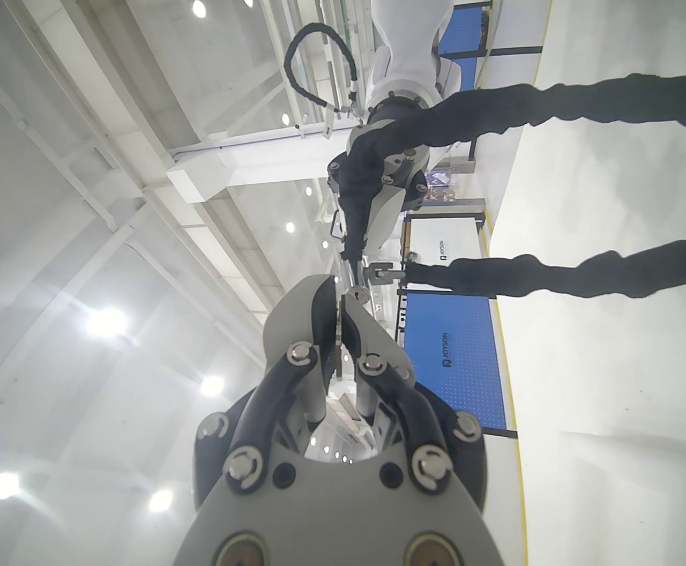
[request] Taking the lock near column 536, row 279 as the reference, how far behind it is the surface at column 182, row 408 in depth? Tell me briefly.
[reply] 3.75 meters.
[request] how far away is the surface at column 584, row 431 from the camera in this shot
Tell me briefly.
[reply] About 0.26 meters from the camera.
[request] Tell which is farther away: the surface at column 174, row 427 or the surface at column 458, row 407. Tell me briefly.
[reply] Looks like the surface at column 174, row 427.
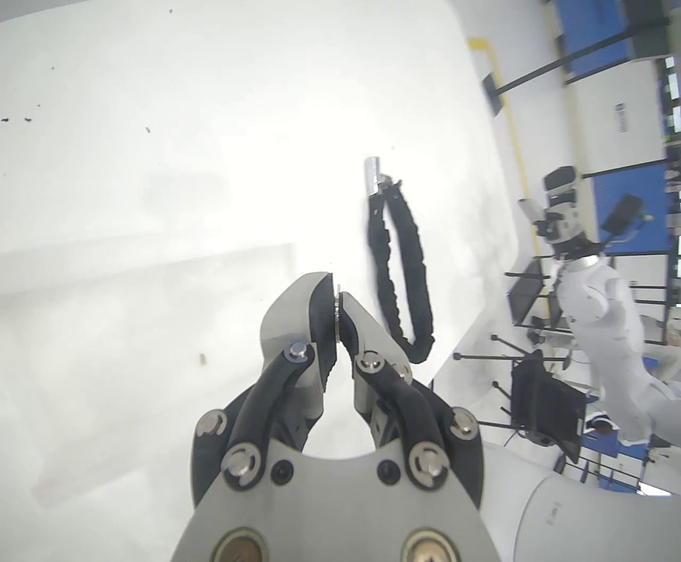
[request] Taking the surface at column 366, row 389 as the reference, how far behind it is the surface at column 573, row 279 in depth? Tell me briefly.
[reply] 0.36 meters.
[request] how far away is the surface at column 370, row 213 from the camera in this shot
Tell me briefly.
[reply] About 0.34 meters from the camera.
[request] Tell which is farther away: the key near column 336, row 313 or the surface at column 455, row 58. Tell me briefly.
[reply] Looks like the surface at column 455, row 58.
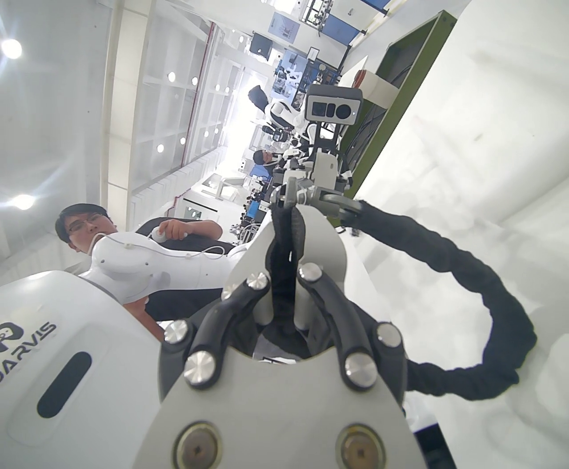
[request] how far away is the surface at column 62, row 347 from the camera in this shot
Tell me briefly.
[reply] About 0.21 meters from the camera.
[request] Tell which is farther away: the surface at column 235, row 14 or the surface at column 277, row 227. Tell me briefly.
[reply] Looks like the surface at column 235, row 14.
